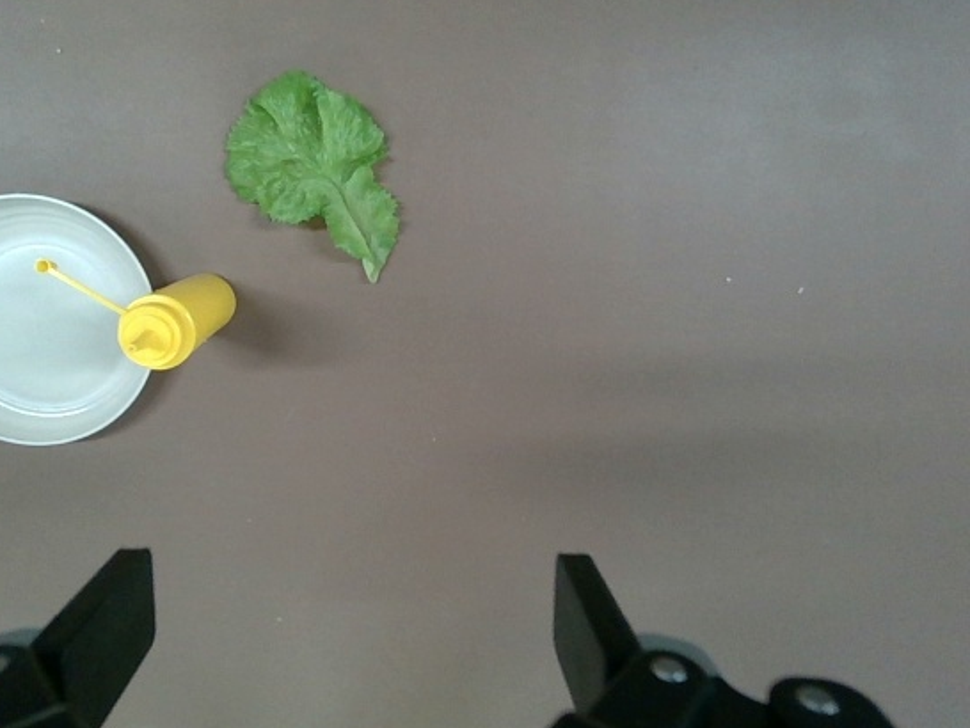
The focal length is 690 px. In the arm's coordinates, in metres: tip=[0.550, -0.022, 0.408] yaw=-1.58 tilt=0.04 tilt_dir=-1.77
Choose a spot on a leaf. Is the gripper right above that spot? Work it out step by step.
Leaf: pixel (304, 142)
Where the gripper would land: (369, 330)
Offset right in the image ≈ -0.046 m
Offset up in the image ≈ 0.151 m
Image right, in the arm's axes = (cos(yaw), sin(yaw)) = (cos(-1.58), sin(-1.58)) = (-0.009, -1.000)
Image up, in the arm's axes = (-sin(yaw), cos(yaw)) = (1.000, -0.009)
Move = offset right × image right + offset up × image up = -0.046 × (-0.009, -1.000) + 0.151 × (1.000, -0.009) = (0.151, 0.045) m
New position = tip + move = (0.550, -0.022) + (0.151, 0.045) = (0.701, 0.023) m
Length of the move = √(0.151² + 0.045²) = 0.158 m
Lined up (within 0.02 m)? 0.158 ≥ 0.02, so no
